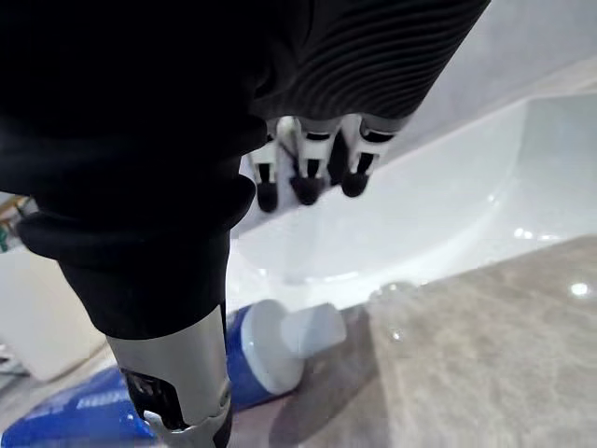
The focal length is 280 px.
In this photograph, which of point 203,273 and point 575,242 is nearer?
point 203,273

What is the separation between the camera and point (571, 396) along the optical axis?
7.8cm

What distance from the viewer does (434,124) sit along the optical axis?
0.452 meters

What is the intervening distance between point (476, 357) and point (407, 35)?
0.105m

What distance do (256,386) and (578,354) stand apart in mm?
119

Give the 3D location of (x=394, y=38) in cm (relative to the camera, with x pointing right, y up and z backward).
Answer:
(2.5, 4.7, -6.8)

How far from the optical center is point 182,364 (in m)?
0.074

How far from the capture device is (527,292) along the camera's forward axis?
0.114 meters

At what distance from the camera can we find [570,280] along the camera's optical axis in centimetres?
11.1

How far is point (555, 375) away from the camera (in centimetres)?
8.5

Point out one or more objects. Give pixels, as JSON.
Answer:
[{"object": "cap", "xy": [312, 329]}]

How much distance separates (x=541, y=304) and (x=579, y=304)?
0.036 ft

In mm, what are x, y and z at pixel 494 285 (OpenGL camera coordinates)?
(91, -22, -126)

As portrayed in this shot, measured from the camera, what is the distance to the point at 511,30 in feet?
1.293

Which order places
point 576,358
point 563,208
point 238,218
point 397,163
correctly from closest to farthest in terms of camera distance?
point 238,218
point 576,358
point 563,208
point 397,163

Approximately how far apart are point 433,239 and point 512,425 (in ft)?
1.074

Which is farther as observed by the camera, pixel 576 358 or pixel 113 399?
pixel 113 399

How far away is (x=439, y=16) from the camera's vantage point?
0.067m
